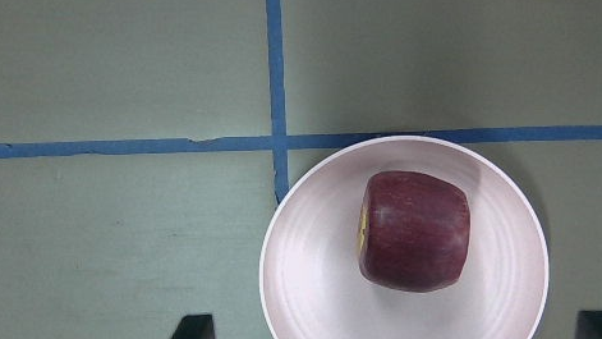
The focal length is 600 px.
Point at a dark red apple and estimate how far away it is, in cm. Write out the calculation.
Location: (414, 215)
Opposite edges: (414, 172), (414, 291)
Span in the image = 291 - 172 = 119 px
Real span ~ 7.3 cm
Depth = focal length * real span / span in the image = 600 * 7.3 / 119 = 36.8 cm
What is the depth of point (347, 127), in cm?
41.7
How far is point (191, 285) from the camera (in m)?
0.44
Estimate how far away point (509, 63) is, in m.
0.41
